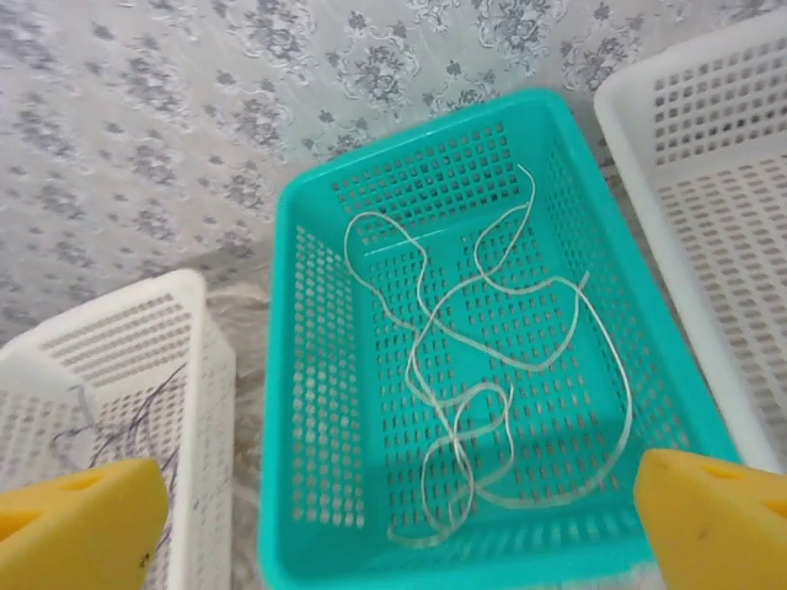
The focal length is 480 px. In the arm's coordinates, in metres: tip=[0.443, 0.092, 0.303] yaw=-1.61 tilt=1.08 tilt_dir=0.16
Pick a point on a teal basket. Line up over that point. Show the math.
Teal basket: at (348, 433)
Spot straight below the gripper: (534, 563)
Error right in the image ≈ -0.139 m
Error up in the image ≈ 0.106 m
Image right, in the arm's axes = (cos(yaw), sin(yaw)) = (cos(-1.61), sin(-1.61)) = (-0.039, -0.999)
Image up, in the arm's axes = (-sin(yaw), cos(yaw)) = (0.999, -0.039)
Move = error right × image right + error up × image up = -0.139 × (-0.039, -0.999) + 0.106 × (0.999, -0.039) = (0.111, 0.135) m
Goal = tip + move = (0.443, 0.092) + (0.111, 0.135) = (0.554, 0.227) m
Length of the move = √(0.111² + 0.135²) = 0.175 m
Lined up to begin with (within 0.02 m)? 0.175 ≥ 0.02, so no
